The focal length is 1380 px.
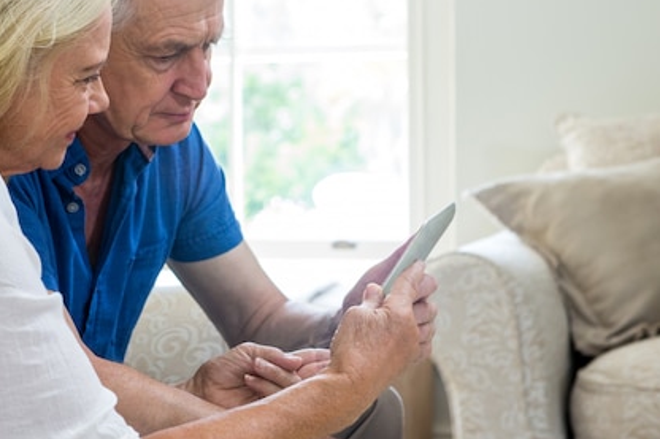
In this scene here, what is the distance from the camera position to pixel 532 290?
2626 mm

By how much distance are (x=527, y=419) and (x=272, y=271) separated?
1.32m

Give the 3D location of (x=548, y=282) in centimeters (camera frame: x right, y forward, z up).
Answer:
(43, 272, -12)

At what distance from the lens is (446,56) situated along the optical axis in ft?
12.0

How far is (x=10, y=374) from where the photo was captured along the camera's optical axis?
1.11 metres

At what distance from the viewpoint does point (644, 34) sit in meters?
3.48

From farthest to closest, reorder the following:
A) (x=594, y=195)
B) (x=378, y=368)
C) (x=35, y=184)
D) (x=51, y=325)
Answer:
(x=594, y=195) → (x=35, y=184) → (x=378, y=368) → (x=51, y=325)

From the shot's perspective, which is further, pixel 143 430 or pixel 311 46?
pixel 311 46

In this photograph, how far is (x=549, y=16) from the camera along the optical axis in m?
3.51

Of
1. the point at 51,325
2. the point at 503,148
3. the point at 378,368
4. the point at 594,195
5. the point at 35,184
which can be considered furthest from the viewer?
the point at 503,148

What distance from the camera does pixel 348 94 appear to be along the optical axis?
383 cm

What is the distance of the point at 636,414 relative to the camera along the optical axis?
8.34ft

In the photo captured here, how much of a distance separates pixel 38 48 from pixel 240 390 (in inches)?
24.7

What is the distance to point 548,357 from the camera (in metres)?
2.62

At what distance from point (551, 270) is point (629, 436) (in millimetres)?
395

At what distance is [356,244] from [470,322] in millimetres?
1222

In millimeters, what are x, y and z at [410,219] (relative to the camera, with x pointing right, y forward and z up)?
(218, 3777, 0)

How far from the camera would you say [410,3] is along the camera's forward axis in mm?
3715

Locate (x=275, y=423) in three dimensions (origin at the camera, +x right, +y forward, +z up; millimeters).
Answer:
(-51, 1276, -189)

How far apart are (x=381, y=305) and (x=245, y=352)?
32 cm

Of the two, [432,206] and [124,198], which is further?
[432,206]

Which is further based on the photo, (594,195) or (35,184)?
(594,195)

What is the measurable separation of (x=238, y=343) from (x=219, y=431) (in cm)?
77
